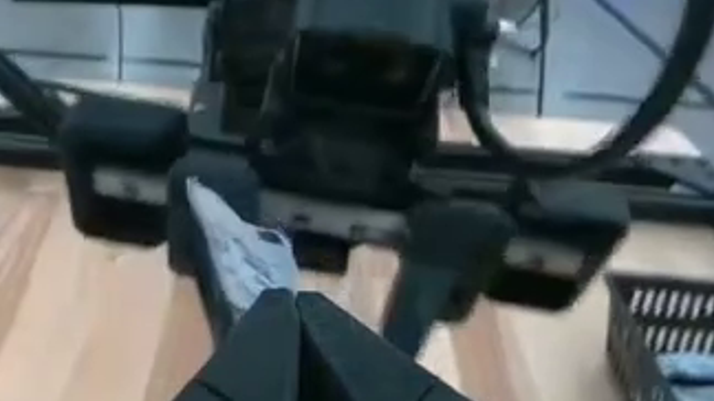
Could you estimate how far the surface at column 217, row 384 is from the camera, in cm?
Answer: 7.2 cm
Could you estimate how far the surface at column 60, row 366 is from the camera, in cm?
Answer: 38.1 cm
Could you estimate how far the surface at column 157, row 106 is from the camera, in cm?
Answer: 23.5 cm
Could you estimate how far the surface at column 413, row 221 is from the camera, in cm?
Answer: 22.8 cm
Could you estimate how far the surface at column 139, row 263 is from the camera, in cm?
Answer: 47.1 cm
